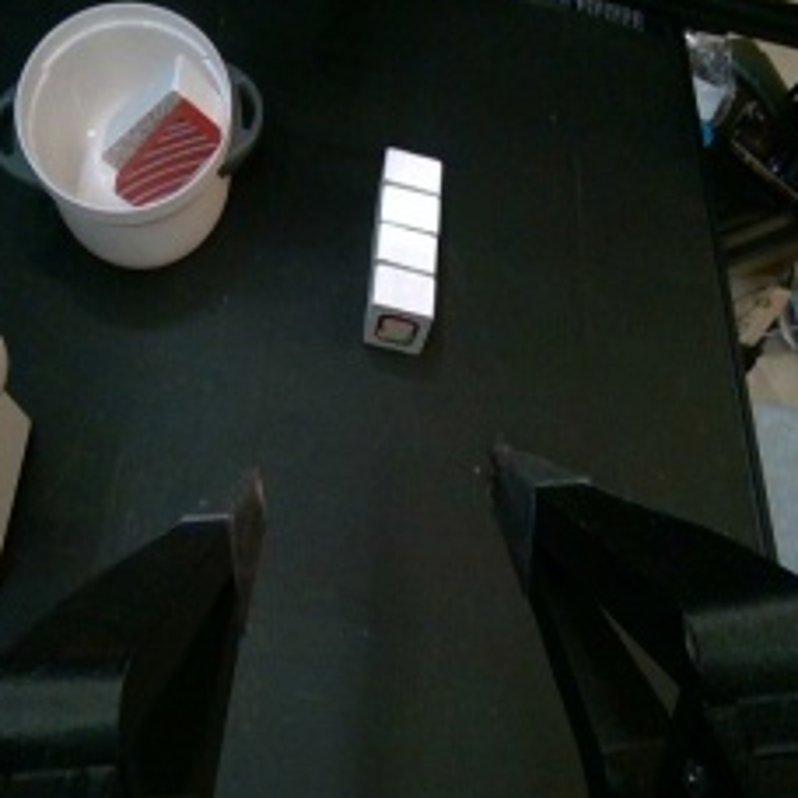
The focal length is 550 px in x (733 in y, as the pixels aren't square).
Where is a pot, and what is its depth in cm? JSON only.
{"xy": [75, 120], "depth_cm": 32.4}
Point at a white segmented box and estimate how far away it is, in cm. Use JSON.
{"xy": [407, 246], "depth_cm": 32.4}
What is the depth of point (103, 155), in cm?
32.3
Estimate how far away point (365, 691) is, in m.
0.28
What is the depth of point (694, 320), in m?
0.38
